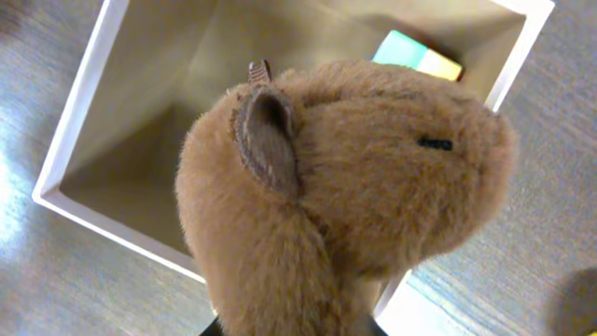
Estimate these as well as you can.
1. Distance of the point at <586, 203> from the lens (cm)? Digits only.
23.9
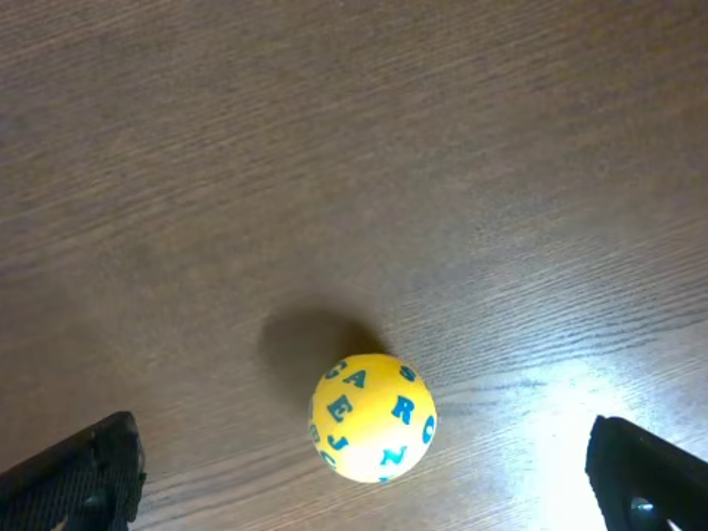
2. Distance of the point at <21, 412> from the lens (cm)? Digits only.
27.7
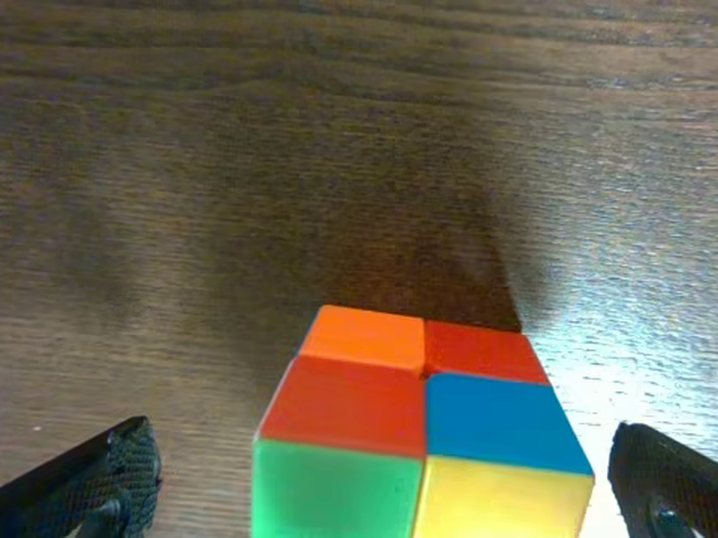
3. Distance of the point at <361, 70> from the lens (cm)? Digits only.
10.0
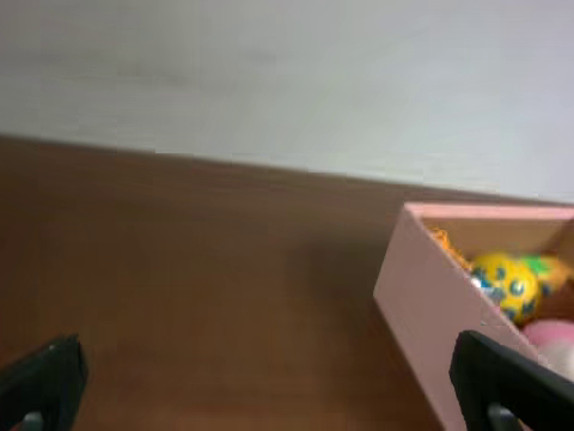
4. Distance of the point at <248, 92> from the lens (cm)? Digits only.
57.6
